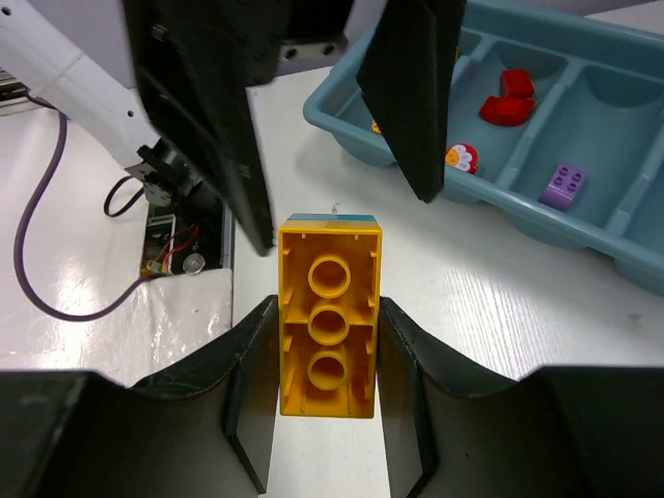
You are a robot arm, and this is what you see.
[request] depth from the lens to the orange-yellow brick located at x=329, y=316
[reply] about 13.3 cm
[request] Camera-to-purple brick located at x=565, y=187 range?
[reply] about 47.2 cm
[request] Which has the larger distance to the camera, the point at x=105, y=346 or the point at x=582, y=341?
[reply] the point at x=105, y=346
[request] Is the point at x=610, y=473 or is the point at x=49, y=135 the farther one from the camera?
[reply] the point at x=49, y=135
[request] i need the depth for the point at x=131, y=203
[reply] about 59.9 cm
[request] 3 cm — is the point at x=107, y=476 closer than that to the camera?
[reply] no
